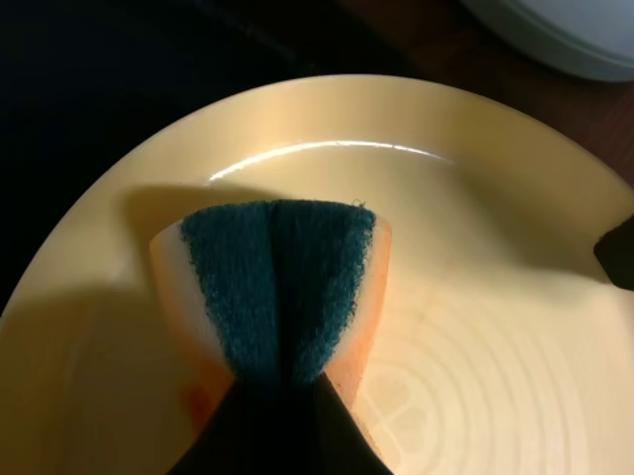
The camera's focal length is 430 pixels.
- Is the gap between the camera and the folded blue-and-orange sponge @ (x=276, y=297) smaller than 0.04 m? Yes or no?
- no
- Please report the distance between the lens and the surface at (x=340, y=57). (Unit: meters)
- about 0.182 m
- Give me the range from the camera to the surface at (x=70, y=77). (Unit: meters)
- about 0.142 m
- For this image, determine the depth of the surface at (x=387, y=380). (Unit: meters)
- about 0.121 m
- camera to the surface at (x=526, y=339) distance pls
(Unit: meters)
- about 0.133 m
